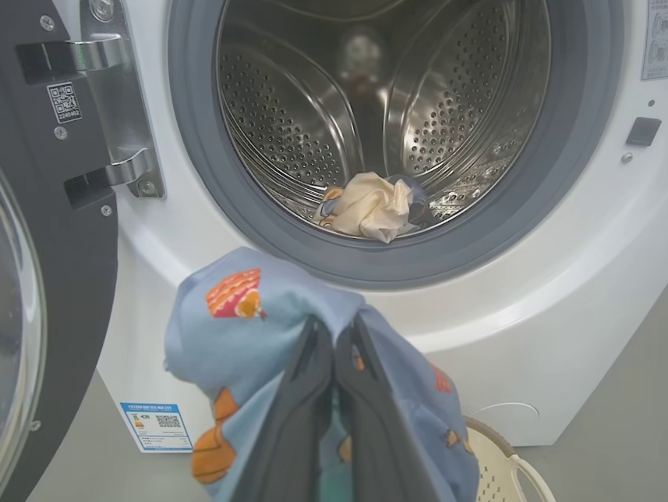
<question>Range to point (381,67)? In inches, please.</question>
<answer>I'd estimate 22.9 inches.</answer>
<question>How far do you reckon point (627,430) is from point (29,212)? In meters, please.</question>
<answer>approx 0.788 meters</answer>
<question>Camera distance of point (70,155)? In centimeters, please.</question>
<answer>Its depth is about 22.5 centimeters.</answer>
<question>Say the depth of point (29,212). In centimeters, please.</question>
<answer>About 20.6 centimeters.</answer>
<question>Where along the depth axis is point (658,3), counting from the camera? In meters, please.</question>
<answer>Depth: 0.247 meters.</answer>
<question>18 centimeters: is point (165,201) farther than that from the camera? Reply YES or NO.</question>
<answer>YES.</answer>
